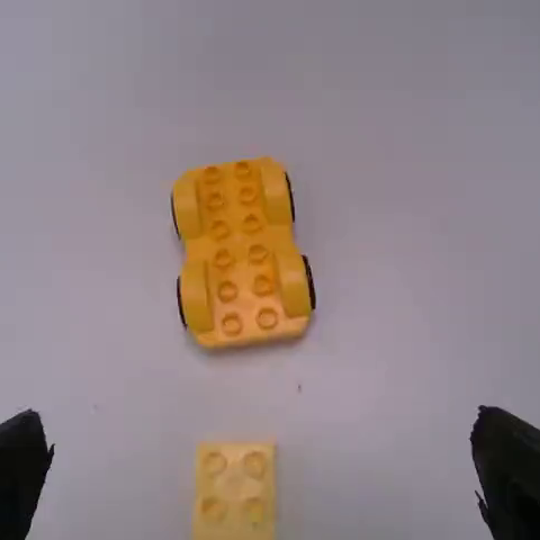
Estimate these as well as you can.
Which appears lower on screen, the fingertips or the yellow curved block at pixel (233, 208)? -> In the picture, the fingertips appear lower than the yellow curved block at pixel (233, 208).
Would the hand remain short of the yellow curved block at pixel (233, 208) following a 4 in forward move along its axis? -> Yes
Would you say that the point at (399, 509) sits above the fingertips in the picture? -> No.
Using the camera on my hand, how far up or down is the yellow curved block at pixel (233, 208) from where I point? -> Move 0.2 in up.
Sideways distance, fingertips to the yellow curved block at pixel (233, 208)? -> Should be 0.5 in to the left.
